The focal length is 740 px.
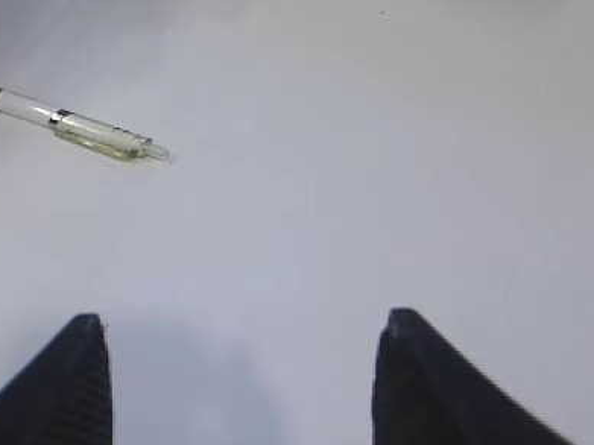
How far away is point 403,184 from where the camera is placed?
399 millimetres

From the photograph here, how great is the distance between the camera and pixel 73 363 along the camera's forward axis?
0.317 ft

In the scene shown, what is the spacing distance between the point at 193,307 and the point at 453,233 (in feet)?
0.454

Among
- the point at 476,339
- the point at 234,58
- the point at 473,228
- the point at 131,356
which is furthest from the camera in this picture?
the point at 234,58

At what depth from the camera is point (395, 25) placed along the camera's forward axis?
0.458 metres

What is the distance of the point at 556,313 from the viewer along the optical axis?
373 millimetres

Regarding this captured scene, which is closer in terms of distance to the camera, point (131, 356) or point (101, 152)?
point (131, 356)

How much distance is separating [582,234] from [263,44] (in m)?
0.203

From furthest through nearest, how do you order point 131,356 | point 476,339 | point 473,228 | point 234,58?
1. point 234,58
2. point 473,228
3. point 476,339
4. point 131,356

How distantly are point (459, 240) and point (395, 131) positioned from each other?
72mm

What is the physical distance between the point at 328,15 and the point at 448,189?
13.5cm

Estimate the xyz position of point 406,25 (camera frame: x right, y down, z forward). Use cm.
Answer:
(6.7, -12.2, 45.9)

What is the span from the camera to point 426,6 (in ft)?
1.540

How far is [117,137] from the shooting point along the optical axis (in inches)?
14.91

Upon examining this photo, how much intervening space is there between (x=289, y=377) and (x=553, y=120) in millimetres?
219

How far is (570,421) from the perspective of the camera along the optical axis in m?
0.348

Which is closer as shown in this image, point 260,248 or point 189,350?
point 189,350

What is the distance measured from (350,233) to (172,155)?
0.101m

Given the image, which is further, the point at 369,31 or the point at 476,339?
the point at 369,31

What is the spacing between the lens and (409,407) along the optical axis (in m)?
0.103

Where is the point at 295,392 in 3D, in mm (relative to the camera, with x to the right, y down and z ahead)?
(-1, 75, 336)

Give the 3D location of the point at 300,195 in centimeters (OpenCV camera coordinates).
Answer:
(0.2, -1.4, 38.6)

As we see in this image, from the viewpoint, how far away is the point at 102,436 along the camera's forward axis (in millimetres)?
110
